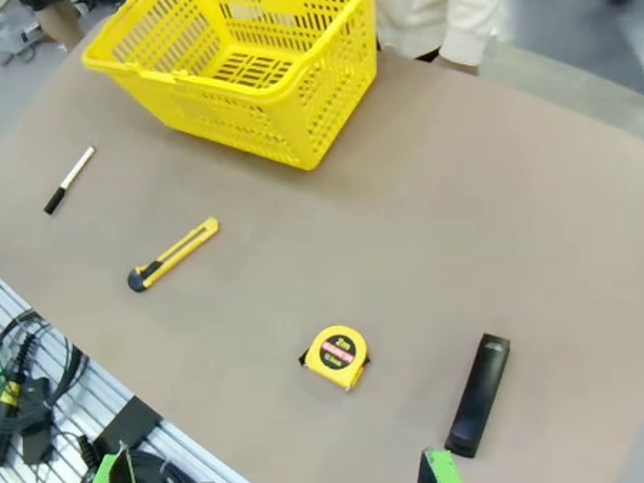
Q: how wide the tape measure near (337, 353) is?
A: 6.0 cm
